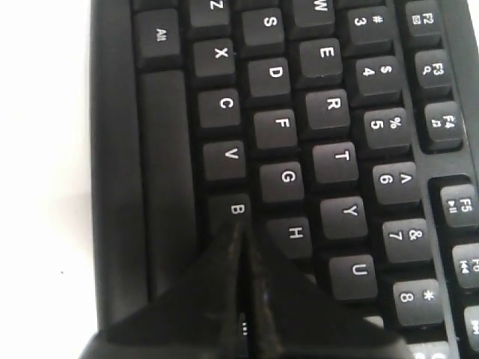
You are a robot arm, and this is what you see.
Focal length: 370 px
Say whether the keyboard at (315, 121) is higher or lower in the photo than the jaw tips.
higher
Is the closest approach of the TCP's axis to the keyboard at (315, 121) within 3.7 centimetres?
no
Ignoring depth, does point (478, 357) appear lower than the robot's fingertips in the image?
yes
